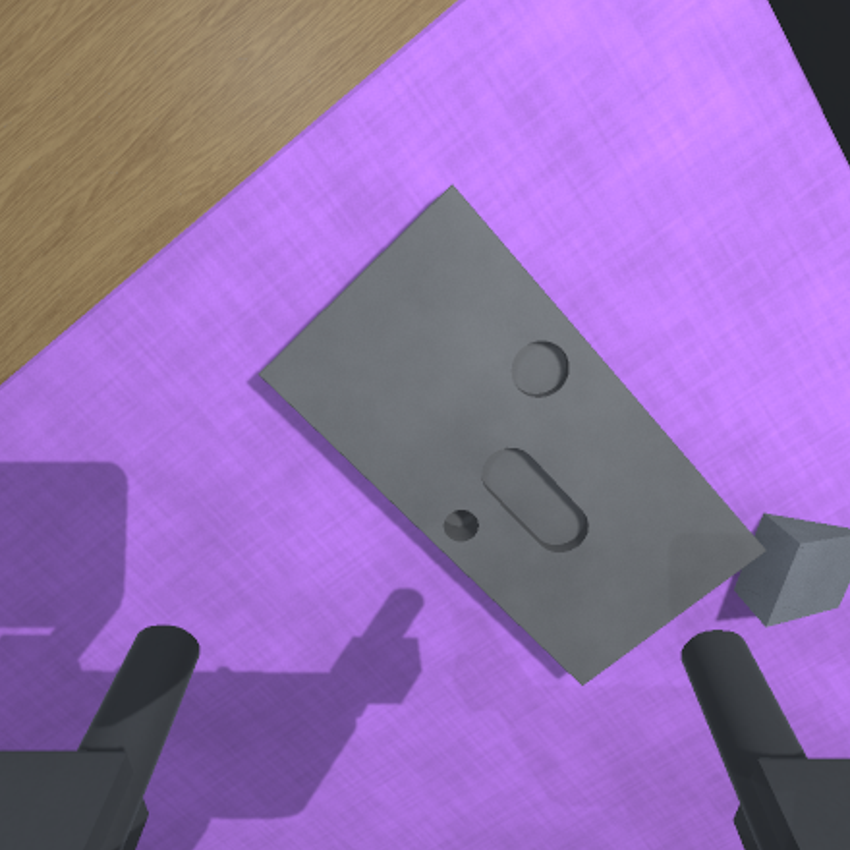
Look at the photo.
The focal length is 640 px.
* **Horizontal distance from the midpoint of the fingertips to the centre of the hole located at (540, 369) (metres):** 0.051
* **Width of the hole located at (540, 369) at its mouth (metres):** 0.022
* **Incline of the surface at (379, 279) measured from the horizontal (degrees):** 0
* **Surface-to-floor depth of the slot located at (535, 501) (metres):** 0.007
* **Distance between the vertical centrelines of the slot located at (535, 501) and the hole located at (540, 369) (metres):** 0.055
